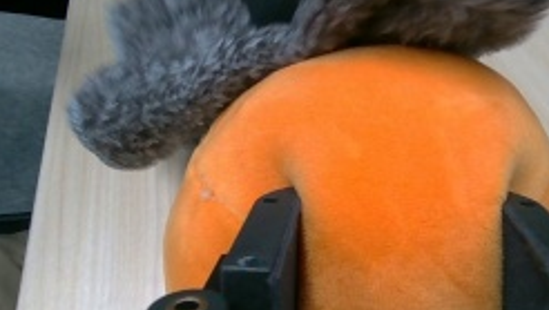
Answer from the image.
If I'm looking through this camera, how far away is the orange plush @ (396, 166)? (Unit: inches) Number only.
3.5

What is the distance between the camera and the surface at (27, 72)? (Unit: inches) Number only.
56.3

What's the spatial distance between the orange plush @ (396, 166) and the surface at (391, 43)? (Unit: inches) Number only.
1.8

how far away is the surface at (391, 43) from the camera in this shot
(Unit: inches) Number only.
4.8

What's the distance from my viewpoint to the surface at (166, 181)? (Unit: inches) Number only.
10.0

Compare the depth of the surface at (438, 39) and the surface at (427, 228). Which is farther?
surface at (438, 39)

